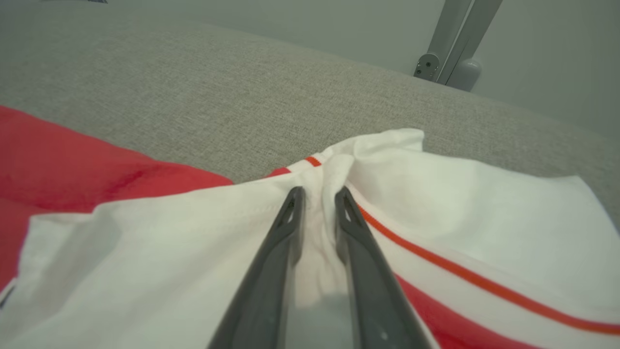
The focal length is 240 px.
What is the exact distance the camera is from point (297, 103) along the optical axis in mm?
180

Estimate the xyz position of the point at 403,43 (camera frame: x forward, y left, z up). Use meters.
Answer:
(0.416, -0.166, 0.229)

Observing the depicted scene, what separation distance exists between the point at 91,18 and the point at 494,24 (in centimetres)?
55.1

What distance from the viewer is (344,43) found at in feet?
1.51

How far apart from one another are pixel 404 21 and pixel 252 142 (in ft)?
1.26

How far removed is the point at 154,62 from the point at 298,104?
5.68 inches

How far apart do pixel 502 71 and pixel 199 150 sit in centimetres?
47.8

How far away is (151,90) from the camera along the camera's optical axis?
0.602ft

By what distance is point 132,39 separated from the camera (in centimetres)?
24.2

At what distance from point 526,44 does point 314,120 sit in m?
0.40

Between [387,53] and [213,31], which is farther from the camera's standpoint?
[387,53]

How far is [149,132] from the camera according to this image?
6.14 inches

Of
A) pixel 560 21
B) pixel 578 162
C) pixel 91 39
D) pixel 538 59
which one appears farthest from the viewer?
pixel 538 59

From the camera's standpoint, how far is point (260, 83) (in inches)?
7.70

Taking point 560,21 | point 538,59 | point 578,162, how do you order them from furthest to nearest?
point 538,59
point 560,21
point 578,162

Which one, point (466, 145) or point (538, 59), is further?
point (538, 59)

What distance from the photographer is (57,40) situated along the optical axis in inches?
9.44

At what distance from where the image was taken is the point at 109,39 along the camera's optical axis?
242mm

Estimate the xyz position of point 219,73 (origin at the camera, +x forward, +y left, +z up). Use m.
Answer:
(0.203, 0.078, 0.086)

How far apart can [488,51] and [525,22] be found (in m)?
0.06

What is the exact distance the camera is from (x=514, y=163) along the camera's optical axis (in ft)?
0.50

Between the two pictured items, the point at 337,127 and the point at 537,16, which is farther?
the point at 537,16

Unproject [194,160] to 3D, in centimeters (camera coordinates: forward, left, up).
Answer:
(14.1, 6.9, 0.8)
